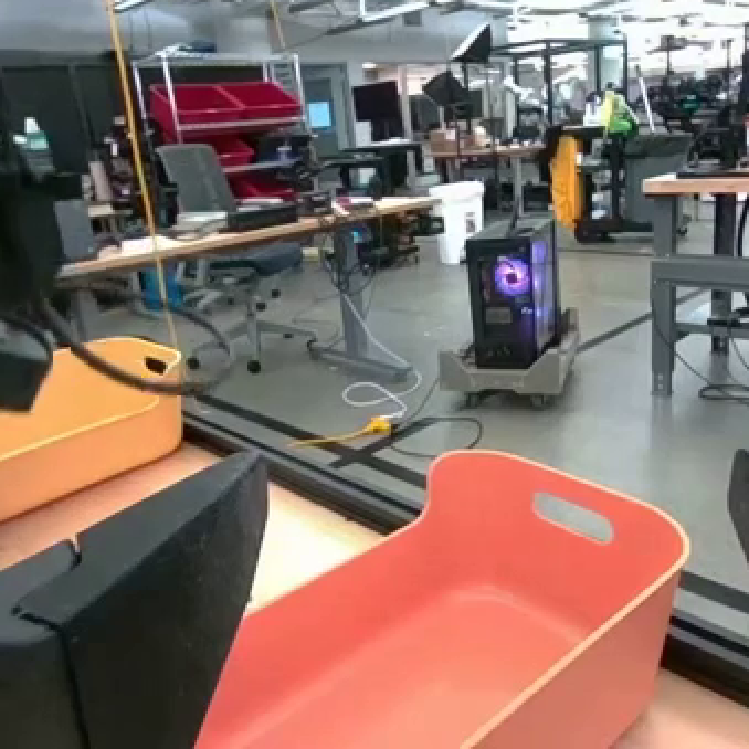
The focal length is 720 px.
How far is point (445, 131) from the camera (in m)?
4.876
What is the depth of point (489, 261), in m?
2.483
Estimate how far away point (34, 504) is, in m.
0.517
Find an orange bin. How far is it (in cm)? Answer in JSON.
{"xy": [476, 639], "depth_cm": 34.9}
